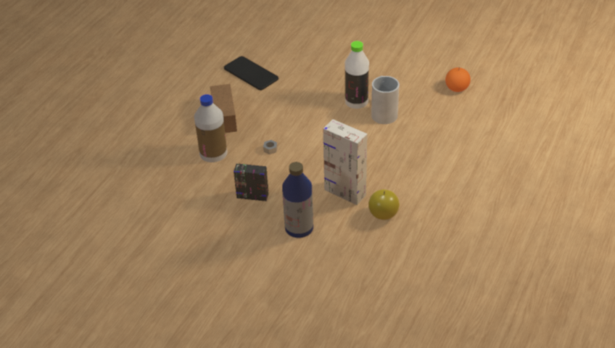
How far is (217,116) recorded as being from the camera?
7.189 ft

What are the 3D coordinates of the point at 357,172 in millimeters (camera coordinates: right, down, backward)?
(113, -2, -2076)

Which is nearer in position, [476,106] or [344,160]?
[344,160]

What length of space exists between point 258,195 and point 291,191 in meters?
0.187

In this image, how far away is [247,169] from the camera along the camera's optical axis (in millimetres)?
2115

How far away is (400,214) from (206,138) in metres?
0.498

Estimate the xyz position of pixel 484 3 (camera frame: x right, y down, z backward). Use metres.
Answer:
(0.523, -0.504, -2.741)

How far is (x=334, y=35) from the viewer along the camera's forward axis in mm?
2644

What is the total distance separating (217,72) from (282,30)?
26.1 centimetres

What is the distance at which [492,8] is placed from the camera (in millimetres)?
2723

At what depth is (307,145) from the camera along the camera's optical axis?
230.3cm

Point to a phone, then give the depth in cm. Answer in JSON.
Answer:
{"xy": [251, 72], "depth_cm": 251.5}

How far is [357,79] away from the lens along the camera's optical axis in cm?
233.7

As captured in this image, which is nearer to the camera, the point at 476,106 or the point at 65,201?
the point at 65,201

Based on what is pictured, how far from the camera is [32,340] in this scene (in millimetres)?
1889

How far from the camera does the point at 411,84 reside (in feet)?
8.103

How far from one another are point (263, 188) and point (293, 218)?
0.138 meters

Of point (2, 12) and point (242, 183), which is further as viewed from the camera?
point (2, 12)
